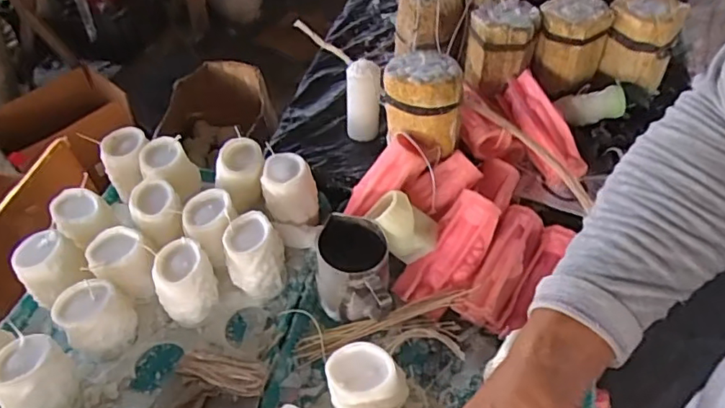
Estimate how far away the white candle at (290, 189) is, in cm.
73.7
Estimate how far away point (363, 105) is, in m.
0.78
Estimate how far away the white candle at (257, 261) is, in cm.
69.1
